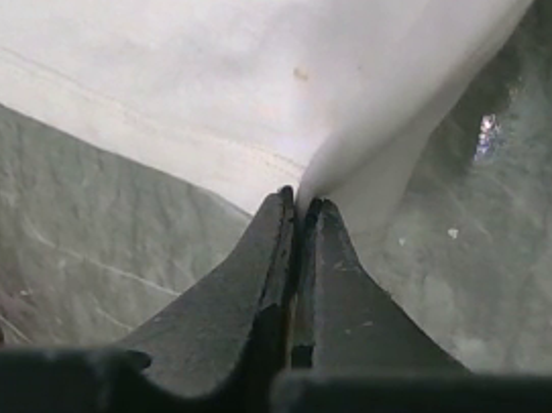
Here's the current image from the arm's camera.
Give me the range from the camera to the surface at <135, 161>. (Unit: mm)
257 millimetres

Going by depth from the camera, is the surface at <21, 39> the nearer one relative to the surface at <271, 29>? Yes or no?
No

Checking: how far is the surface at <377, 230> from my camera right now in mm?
215 millimetres

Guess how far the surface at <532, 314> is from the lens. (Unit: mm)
205 millimetres

